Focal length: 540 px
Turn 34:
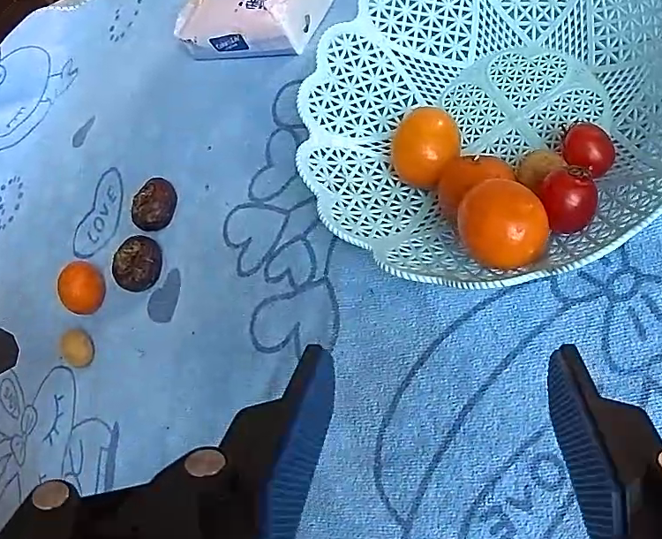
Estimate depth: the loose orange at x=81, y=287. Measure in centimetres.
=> 37.3 centimetres
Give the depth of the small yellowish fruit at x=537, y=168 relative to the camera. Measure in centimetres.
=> 23.7 centimetres
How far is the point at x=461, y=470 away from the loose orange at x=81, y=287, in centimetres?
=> 29.1 centimetres
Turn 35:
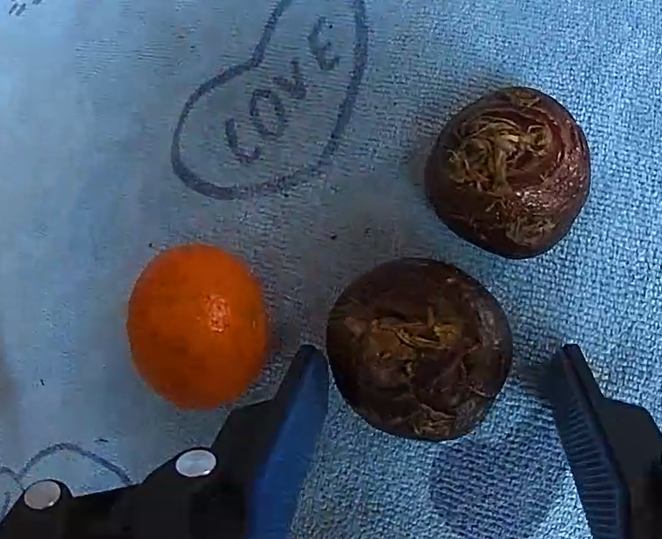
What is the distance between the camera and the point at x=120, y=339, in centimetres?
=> 16.3 centimetres
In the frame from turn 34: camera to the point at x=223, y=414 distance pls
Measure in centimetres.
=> 30.2 centimetres
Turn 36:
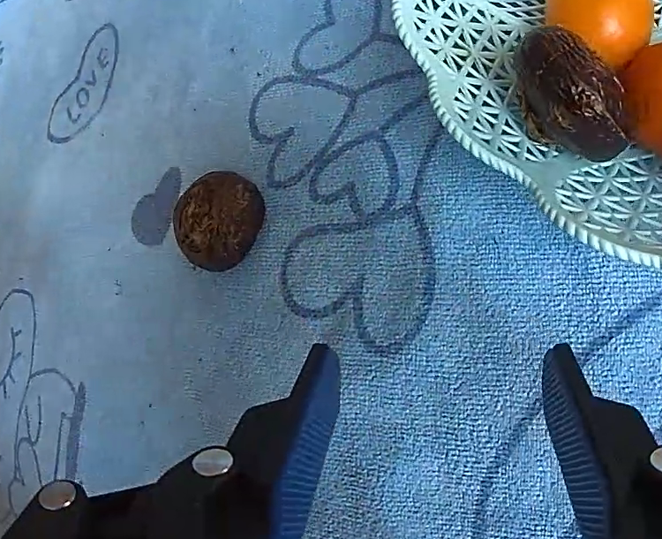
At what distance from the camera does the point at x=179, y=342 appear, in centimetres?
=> 21.9 centimetres
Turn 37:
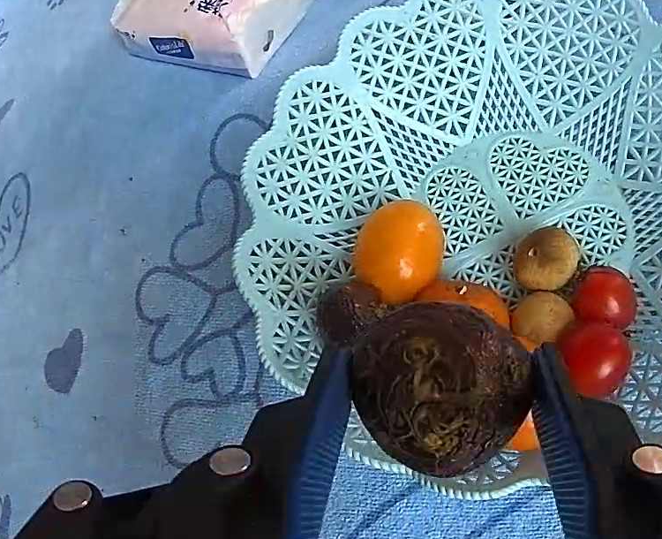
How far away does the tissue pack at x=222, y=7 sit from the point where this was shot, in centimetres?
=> 28.2 centimetres
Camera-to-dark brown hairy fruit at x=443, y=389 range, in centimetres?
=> 10.7 centimetres
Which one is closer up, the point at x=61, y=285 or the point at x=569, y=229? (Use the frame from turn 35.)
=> the point at x=569, y=229
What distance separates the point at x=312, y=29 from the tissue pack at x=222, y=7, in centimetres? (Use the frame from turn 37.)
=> 6.2 centimetres
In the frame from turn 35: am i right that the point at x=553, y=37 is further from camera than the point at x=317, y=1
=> no
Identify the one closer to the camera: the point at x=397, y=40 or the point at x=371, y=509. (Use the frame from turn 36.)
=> the point at x=371, y=509
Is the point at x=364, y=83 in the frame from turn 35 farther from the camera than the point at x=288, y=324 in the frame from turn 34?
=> no
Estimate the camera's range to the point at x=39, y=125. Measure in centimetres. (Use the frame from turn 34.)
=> 56.5 centimetres
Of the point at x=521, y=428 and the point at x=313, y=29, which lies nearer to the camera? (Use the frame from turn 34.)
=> the point at x=521, y=428
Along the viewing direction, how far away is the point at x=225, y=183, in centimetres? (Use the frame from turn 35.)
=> 16.0 centimetres
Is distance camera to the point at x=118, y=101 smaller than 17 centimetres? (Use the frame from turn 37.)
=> no
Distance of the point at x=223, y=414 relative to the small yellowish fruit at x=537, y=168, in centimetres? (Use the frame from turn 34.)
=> 21.6 centimetres
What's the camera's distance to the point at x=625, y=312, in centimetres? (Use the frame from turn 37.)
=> 18.3 centimetres
